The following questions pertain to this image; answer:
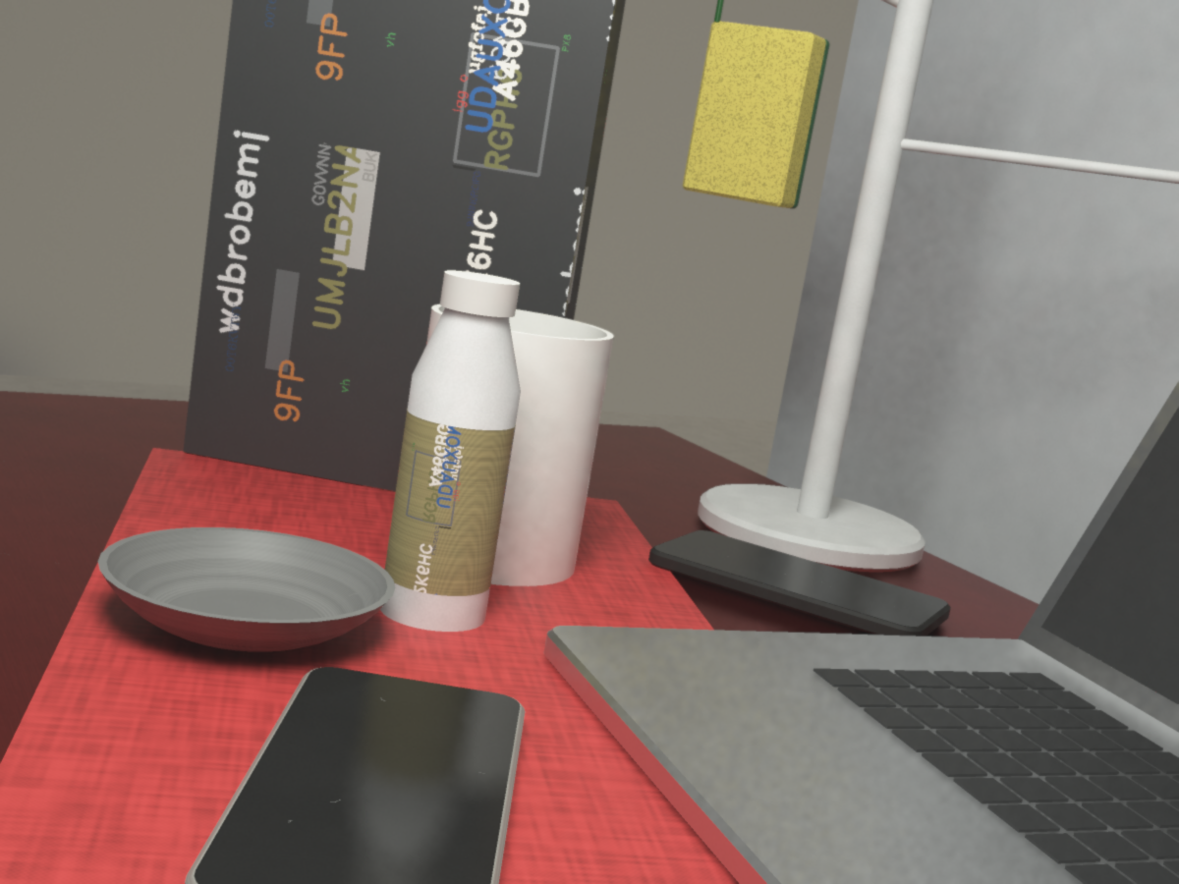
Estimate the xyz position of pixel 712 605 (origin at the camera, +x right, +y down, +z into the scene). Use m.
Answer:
(0.058, 0.077, 0.673)

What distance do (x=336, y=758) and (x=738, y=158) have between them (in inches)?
20.08

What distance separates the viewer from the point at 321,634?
50.6 centimetres

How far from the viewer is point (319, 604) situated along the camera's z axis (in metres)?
0.564

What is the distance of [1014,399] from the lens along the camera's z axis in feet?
3.130

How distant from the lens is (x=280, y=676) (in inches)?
19.73

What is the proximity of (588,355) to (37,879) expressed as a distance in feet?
1.137

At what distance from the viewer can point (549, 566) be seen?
2.145ft

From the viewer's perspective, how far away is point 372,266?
0.751m

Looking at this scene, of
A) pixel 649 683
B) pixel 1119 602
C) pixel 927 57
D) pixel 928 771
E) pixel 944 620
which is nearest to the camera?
pixel 928 771

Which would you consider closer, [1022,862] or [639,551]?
[1022,862]

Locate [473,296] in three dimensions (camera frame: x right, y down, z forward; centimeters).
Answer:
(-4.5, -5.6, 55.2)

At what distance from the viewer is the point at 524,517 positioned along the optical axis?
639 mm

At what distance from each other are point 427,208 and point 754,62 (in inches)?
8.63

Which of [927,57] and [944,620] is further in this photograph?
[927,57]

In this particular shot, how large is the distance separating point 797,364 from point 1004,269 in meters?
0.226

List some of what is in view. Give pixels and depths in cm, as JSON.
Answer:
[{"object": "phone", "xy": [801, 584], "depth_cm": 69.5}, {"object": "sponge", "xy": [756, 113], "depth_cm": 82.6}]

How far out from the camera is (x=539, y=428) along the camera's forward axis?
0.631 meters
